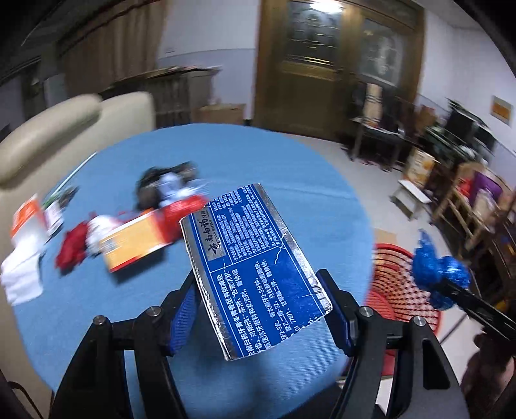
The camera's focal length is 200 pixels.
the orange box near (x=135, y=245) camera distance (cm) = 20.2
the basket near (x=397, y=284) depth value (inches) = 14.2
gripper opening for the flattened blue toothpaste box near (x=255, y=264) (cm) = 5.6
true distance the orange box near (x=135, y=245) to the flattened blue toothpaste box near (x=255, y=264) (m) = 0.176
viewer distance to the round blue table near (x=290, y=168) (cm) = 44.5
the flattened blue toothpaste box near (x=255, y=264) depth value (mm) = 97
